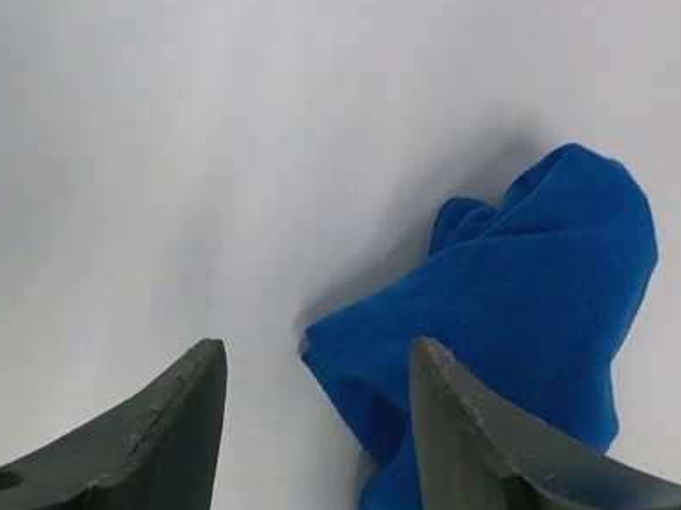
(1) Should the TCP slide left or right to align with the blue towel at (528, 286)?
Solution: Right
(2) Would the hand remain short of the blue towel following a 0.2 m forward move along its axis?
Solution: No
